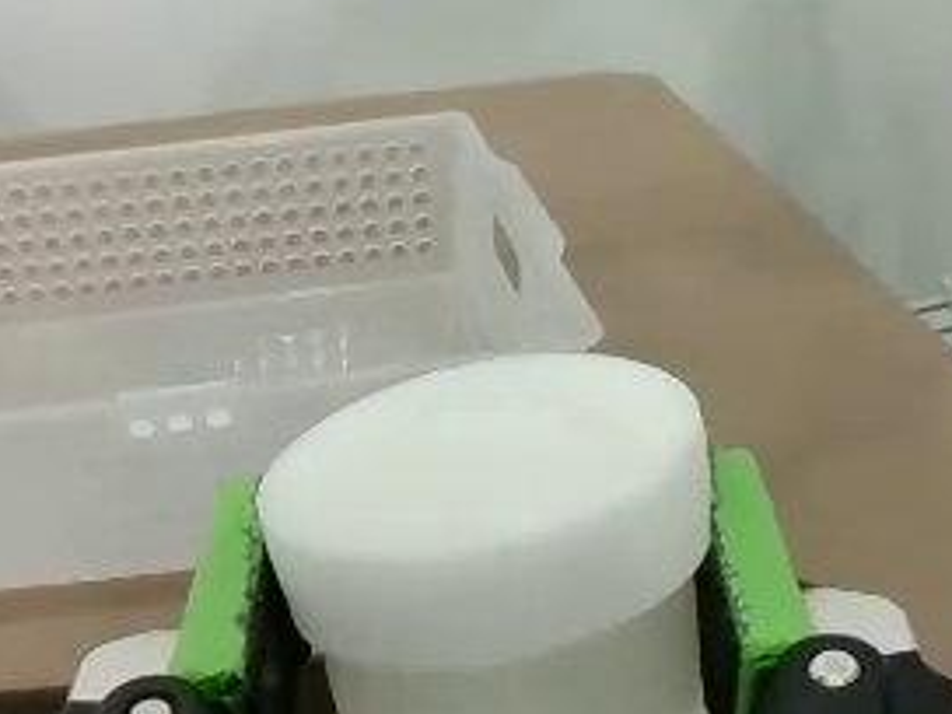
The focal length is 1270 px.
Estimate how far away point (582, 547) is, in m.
0.122
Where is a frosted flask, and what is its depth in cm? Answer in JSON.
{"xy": [488, 533], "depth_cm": 12.2}
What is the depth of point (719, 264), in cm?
58.1
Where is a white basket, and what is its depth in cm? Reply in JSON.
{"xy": [5, 372], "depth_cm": 50.5}
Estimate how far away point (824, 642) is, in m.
0.108
